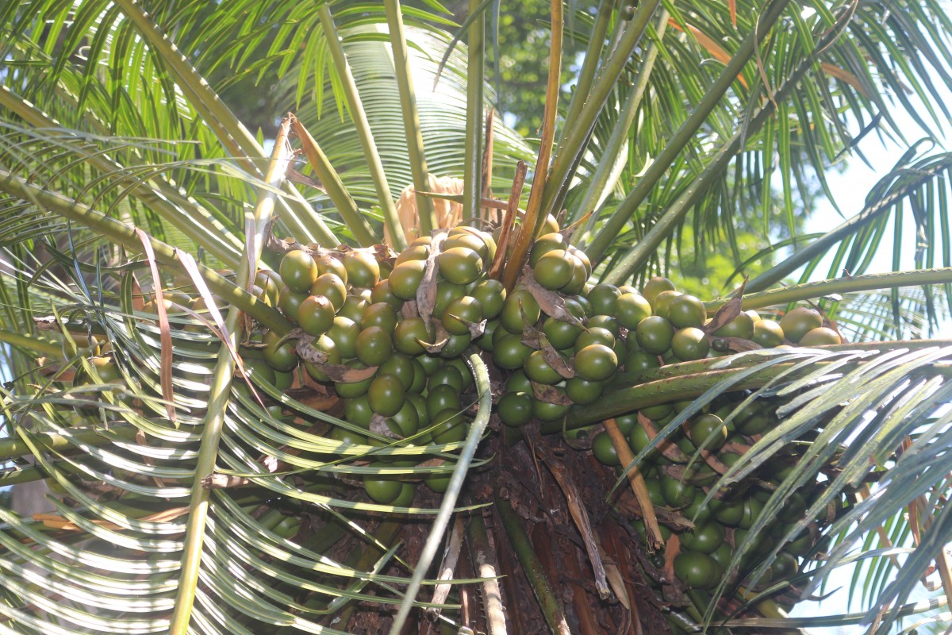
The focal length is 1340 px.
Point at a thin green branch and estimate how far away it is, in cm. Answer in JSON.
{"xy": [363, 129], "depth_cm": 189.6}
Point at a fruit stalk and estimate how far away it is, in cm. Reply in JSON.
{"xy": [635, 482], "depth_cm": 154.5}
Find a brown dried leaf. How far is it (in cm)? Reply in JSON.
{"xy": [429, 282], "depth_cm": 148.3}
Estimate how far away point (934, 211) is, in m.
1.869
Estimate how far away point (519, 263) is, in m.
1.547
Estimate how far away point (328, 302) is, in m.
1.466
